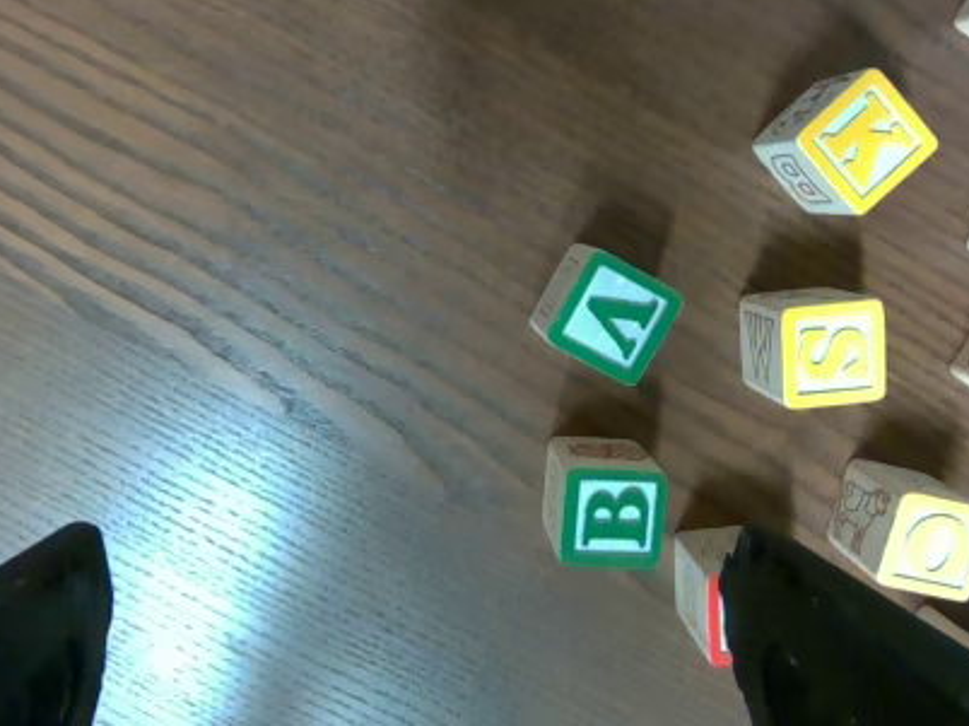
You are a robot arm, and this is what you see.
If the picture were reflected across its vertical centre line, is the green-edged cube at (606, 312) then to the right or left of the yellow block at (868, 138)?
Right.
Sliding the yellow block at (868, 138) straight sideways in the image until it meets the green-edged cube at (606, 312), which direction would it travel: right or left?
Left.
